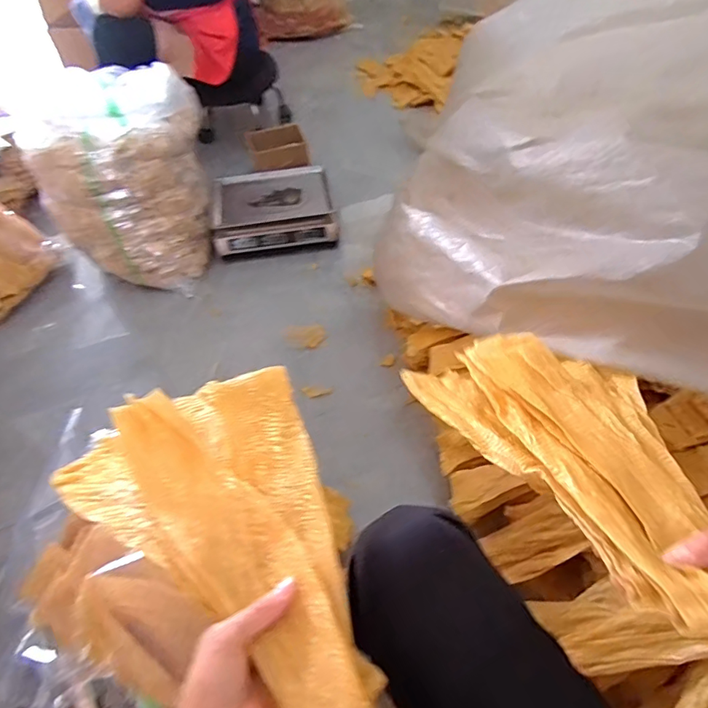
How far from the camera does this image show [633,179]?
0.517 metres

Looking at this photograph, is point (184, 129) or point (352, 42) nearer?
point (184, 129)

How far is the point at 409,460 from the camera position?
87.6cm

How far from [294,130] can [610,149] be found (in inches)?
42.17

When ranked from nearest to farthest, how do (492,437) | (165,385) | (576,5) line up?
(492,437), (576,5), (165,385)

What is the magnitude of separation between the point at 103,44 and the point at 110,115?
38.3 centimetres

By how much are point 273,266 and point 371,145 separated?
655 mm

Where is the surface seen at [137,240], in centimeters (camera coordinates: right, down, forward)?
(-51.4, -27.0, 113.5)

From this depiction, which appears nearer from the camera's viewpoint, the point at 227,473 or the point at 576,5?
the point at 227,473

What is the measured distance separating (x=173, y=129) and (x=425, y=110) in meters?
0.936

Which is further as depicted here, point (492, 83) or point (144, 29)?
point (144, 29)

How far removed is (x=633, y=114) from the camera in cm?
55.2

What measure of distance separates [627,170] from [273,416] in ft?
1.523

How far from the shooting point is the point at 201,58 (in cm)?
133.8

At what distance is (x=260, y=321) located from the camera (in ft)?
3.678

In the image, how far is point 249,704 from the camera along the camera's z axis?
1.013ft

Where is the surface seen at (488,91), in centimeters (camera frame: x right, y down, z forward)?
(23.3, -45.6, 82.7)

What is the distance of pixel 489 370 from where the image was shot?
487 millimetres

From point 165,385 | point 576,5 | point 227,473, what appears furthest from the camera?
point 165,385

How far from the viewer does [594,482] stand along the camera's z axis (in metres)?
0.374

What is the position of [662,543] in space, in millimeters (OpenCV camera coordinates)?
(219, 134, 338)

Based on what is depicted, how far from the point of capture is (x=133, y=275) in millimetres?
1187

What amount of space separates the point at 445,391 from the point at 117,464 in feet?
1.138
